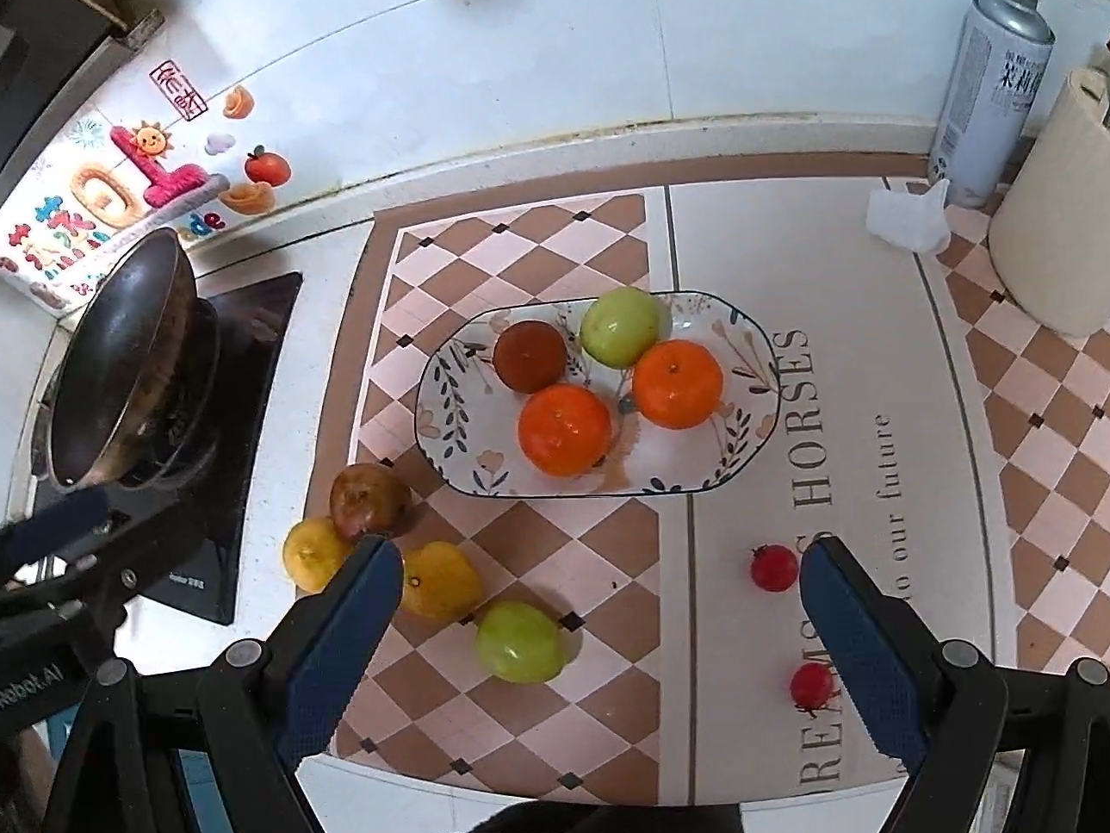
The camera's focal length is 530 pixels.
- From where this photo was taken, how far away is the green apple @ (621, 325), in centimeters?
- The depth is 37.2 cm.
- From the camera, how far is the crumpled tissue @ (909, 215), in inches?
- 16.6 in, roughly.
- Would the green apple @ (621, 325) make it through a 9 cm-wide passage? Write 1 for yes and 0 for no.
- 1
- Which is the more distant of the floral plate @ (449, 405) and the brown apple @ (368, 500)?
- That's the floral plate.
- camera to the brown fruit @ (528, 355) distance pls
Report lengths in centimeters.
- 38.1 cm or so.
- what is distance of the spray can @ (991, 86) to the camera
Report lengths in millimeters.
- About 300 mm.
